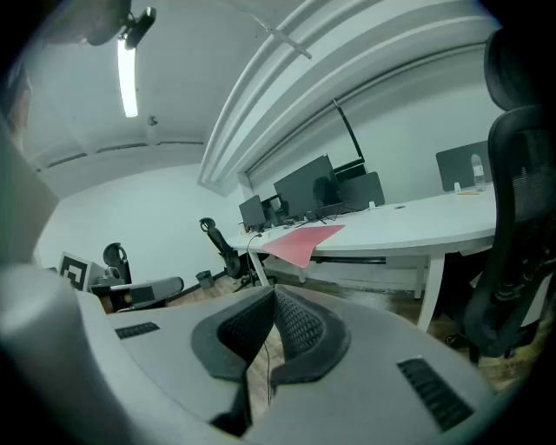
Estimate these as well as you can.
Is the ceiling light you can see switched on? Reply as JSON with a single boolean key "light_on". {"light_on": true}
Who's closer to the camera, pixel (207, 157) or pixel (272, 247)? pixel (272, 247)
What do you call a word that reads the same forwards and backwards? It is called a palindrome.
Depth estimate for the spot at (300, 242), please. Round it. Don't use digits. seventy-one centimetres
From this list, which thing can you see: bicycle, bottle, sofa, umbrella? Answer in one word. Bottle
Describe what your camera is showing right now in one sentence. A gripper is in the foreground of an office with a long white desk, monitors, dark chairs and a pink sheet-like item near the desk's edge.
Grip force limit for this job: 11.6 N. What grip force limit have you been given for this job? The grip force limit is 11.6 N.
